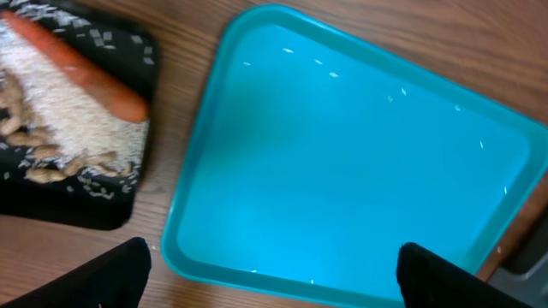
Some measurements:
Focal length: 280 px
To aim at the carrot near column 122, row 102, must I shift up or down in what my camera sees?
up
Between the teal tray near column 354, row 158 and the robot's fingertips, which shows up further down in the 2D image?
the robot's fingertips
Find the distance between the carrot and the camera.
9.1 in
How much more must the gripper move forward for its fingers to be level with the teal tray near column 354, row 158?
8.3 in
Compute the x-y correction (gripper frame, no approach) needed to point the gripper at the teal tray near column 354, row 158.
3.6 in right, 2.7 in down
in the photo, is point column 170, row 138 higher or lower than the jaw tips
higher
